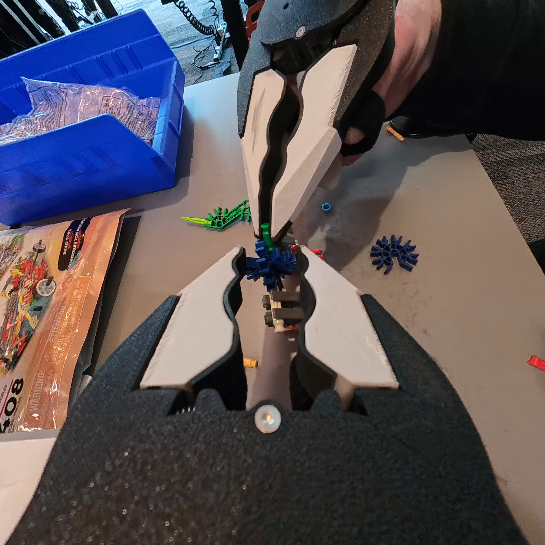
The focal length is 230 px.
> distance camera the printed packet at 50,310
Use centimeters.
23.6 cm
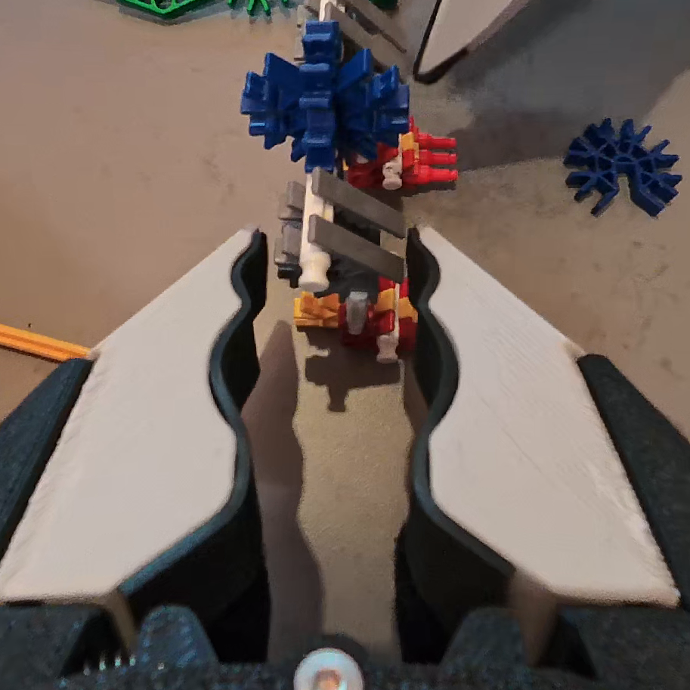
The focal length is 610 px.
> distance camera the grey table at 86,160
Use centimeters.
20.6 cm
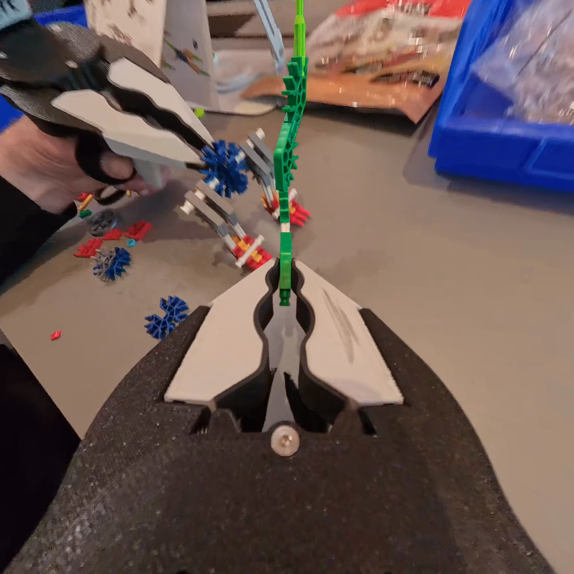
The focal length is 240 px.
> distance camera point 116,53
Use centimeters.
18.0 cm
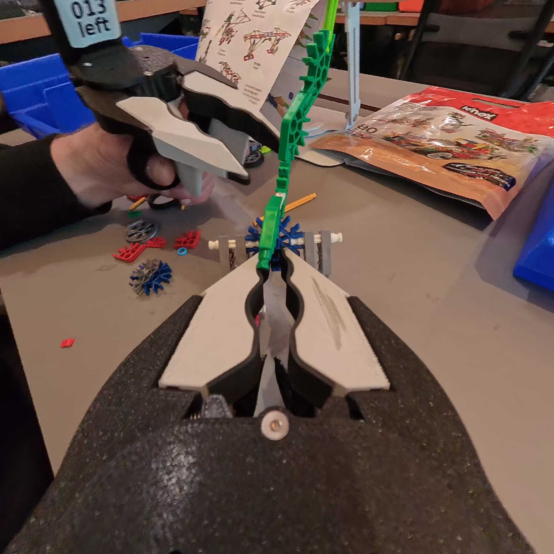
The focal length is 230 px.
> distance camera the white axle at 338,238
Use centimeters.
15.1 cm
